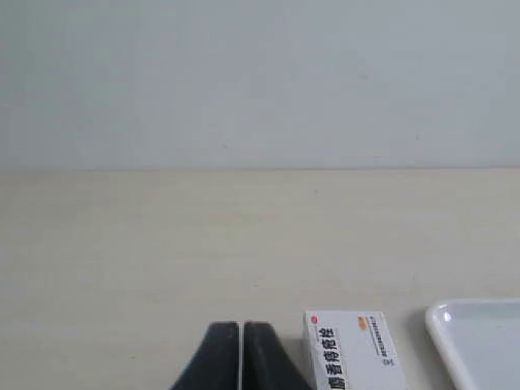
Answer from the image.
Q: How far do the fingertips need to slide left or right to match up with the medicine box seen at (x=362, y=376)?
A: Right 7.0cm.
Q: In gripper-forward terms, how far away is the medicine box seen at (x=362, y=376) from the tips?
A: 14.6cm.
Q: In the eye-in-hand camera, how far vertically is the medicine box seen at (x=362, y=376) from the gripper's approach line?
A: Down 11.5cm.
